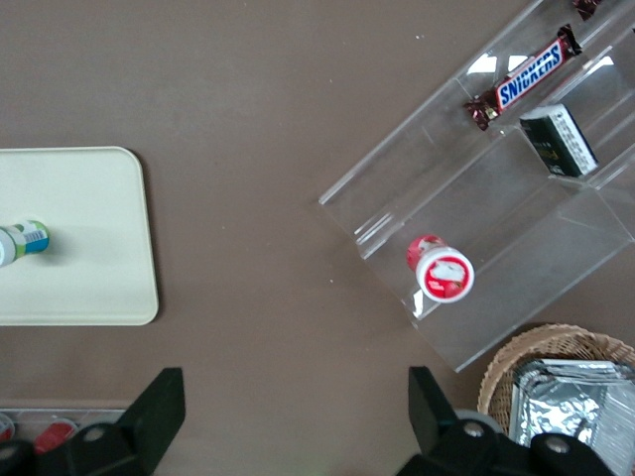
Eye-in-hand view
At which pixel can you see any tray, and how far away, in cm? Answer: (89, 278), 57 centimeters
